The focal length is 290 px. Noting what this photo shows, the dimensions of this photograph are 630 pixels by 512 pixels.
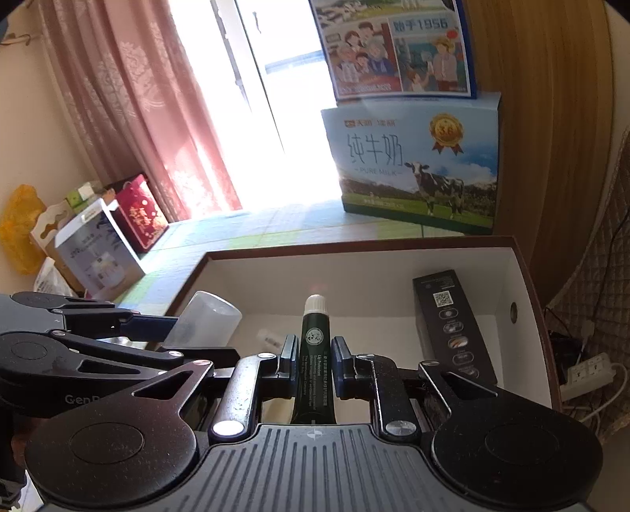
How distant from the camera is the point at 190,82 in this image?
1100 millimetres

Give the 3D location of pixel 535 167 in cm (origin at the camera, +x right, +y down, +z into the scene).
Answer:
(47.2, -22.5, 46.2)

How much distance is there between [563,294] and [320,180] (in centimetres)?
139.4

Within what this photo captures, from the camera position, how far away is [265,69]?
49.55 inches

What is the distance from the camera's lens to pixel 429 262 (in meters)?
0.266

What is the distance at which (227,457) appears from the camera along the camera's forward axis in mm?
47

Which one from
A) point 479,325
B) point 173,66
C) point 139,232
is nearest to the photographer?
point 479,325

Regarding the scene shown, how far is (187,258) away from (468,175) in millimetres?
533

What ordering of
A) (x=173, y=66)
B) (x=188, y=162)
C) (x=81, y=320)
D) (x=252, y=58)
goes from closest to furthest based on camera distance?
(x=81, y=320)
(x=173, y=66)
(x=252, y=58)
(x=188, y=162)

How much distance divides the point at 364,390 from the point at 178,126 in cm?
163.8

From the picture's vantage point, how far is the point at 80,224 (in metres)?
0.440

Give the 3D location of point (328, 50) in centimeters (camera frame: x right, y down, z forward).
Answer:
(2.5, -34.2, 35.7)

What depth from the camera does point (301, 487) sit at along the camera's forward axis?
4.1 centimetres

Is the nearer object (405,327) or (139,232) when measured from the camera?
(405,327)

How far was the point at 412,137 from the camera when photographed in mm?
359

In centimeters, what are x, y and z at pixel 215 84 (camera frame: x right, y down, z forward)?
(-48.5, -94.6, 119.7)

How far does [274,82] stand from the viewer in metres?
1.308

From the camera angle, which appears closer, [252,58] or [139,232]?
[139,232]

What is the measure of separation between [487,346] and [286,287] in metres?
0.239

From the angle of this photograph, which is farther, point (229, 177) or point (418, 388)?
point (229, 177)

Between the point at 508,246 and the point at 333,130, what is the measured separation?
1.049ft

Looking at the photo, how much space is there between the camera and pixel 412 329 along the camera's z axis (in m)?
0.318

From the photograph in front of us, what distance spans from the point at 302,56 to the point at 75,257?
1379mm
